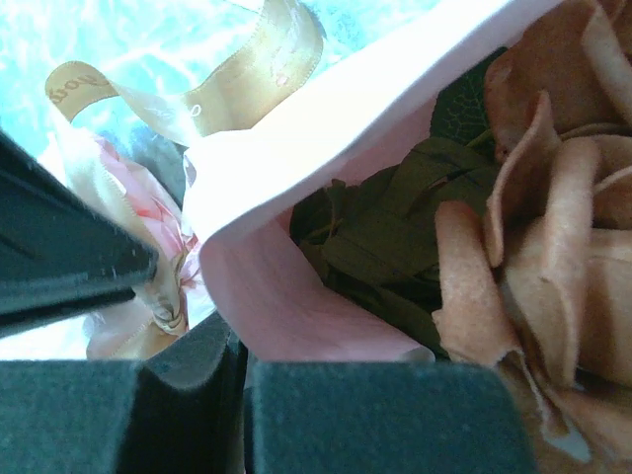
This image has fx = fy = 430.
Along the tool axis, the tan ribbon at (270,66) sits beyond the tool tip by five centimetres.
